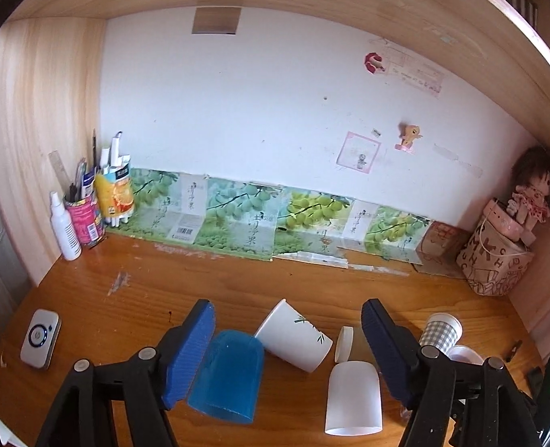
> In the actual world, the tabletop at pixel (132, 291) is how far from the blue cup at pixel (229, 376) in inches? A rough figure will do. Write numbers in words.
nine inches
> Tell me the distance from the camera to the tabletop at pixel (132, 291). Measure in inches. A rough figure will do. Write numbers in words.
thirteen inches
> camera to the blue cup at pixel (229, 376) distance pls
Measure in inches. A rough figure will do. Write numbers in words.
eight inches
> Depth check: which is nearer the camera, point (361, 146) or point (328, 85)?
point (328, 85)
